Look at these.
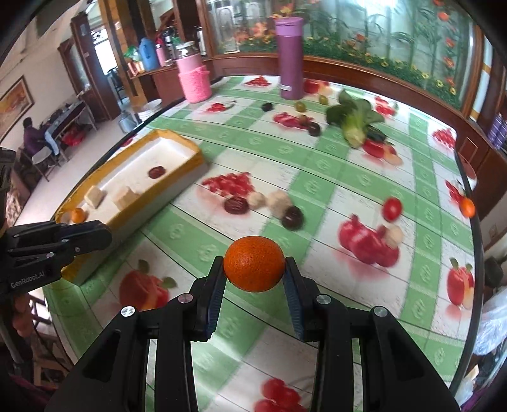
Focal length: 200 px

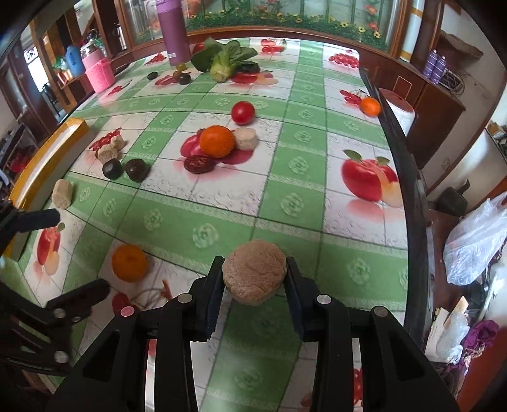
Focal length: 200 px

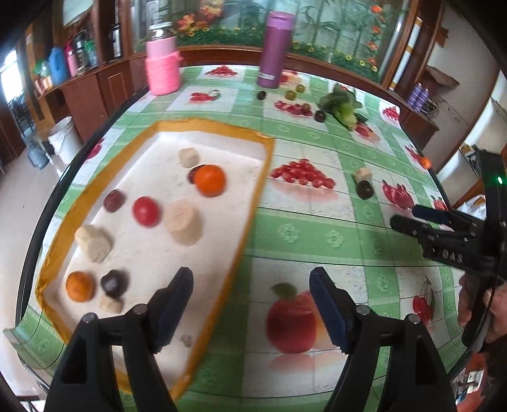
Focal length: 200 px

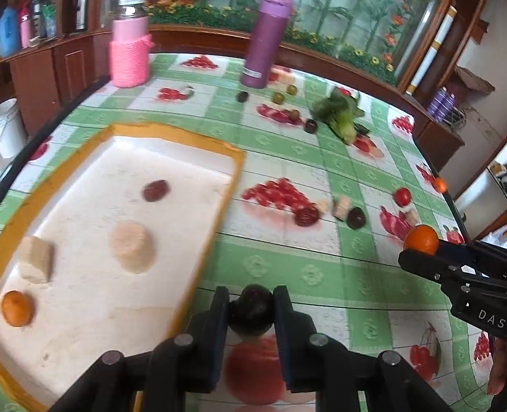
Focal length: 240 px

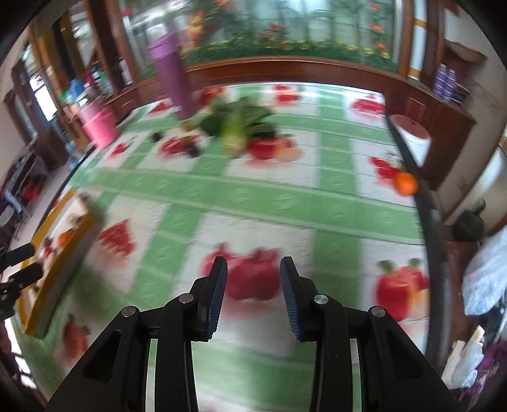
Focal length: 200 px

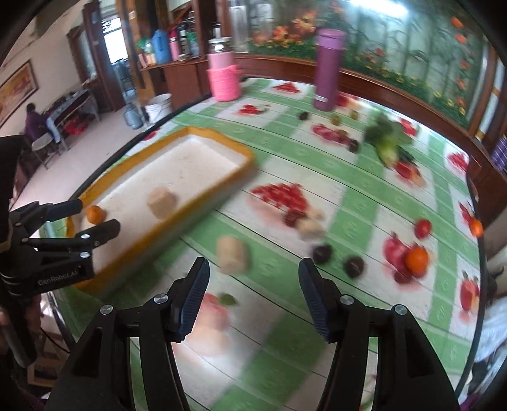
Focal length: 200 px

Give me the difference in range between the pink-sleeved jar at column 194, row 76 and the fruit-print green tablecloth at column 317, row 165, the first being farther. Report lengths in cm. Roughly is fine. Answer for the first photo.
13 cm
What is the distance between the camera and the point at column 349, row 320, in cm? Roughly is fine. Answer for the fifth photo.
7 cm
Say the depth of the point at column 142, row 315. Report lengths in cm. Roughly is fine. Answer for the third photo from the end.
16 cm
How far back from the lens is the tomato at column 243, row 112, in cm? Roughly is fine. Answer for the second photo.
21 cm
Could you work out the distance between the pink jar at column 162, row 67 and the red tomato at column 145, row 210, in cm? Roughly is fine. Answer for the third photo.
35 cm
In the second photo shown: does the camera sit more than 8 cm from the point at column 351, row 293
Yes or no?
yes
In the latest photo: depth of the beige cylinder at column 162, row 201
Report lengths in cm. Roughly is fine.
24 cm
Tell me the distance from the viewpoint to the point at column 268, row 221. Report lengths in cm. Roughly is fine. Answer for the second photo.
17 cm
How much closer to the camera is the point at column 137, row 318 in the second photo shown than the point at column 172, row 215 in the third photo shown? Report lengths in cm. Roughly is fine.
11 cm
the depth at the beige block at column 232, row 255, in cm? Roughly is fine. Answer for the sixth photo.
19 cm
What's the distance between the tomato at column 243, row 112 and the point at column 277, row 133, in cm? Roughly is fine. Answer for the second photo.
5 cm
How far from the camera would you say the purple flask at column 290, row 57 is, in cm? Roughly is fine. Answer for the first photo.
33 cm
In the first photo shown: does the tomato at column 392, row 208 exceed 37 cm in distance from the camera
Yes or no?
no
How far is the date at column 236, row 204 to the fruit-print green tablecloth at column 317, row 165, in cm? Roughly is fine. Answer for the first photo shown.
14 cm
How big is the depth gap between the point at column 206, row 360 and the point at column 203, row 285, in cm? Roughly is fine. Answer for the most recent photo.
5 cm
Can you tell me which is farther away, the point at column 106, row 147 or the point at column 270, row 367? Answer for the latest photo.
the point at column 106, row 147
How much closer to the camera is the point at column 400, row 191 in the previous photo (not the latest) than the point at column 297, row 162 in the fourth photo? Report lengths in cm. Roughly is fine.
12 cm
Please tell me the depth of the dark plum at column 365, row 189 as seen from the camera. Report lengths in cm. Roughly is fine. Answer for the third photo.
24 cm
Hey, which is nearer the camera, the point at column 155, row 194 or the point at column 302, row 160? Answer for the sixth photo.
the point at column 155, row 194
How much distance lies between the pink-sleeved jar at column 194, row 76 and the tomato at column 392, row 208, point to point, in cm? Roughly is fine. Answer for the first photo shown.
52 cm
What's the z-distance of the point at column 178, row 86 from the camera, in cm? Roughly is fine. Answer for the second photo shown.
30 cm
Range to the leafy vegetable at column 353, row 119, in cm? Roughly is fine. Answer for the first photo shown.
28 cm
